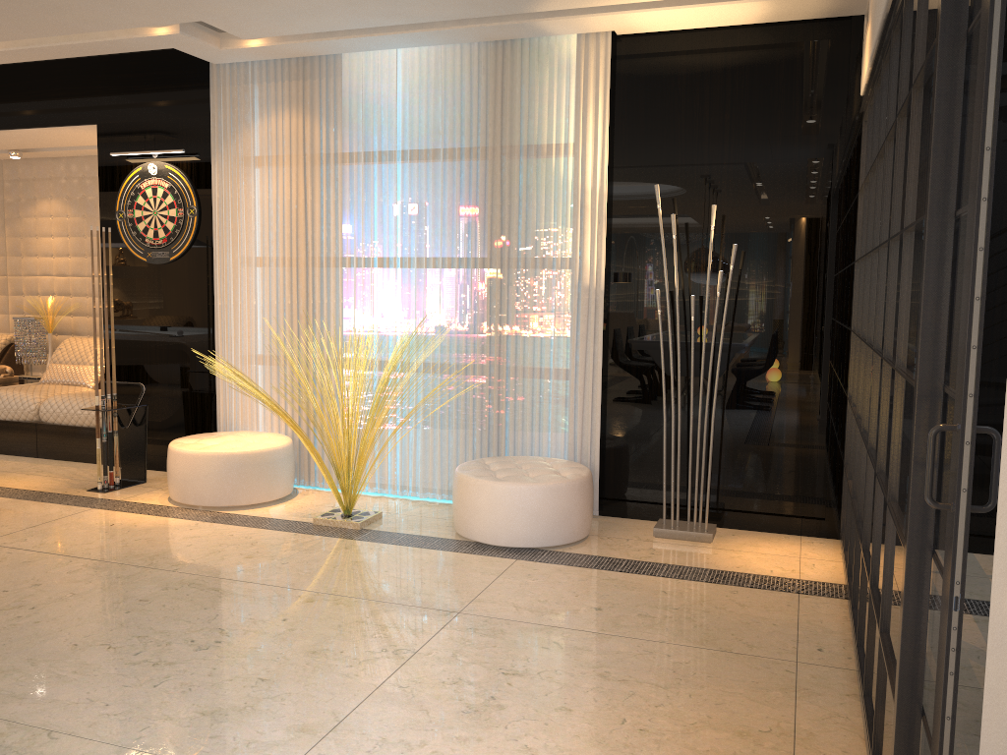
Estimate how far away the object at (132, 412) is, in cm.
550.0
